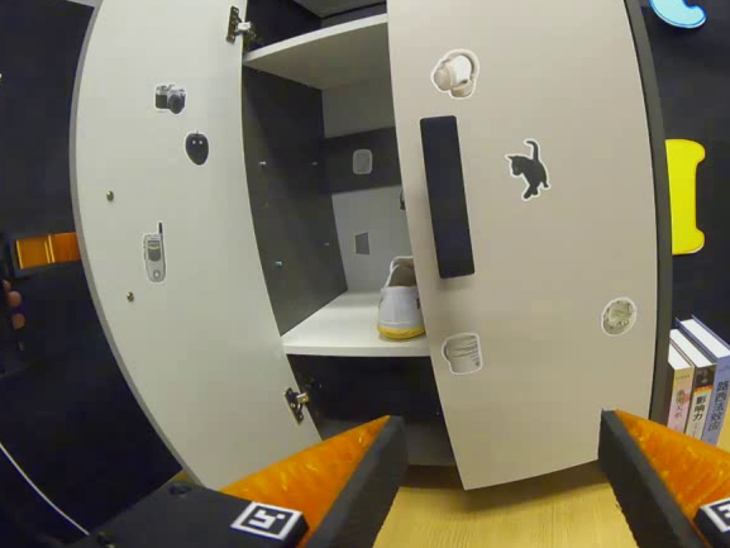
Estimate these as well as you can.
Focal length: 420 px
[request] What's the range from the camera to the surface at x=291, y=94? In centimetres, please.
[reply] Its depth is about 61.9 cm.
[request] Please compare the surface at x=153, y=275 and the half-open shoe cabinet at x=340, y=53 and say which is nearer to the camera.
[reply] The surface at x=153, y=275 is closest.
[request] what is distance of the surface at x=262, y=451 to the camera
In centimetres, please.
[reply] Roughly 47.3 cm.
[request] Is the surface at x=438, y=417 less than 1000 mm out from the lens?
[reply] yes
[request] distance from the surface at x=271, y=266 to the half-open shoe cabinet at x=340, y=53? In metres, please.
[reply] approx 0.361 m
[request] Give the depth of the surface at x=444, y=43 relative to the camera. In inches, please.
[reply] Approximately 13.0 in.
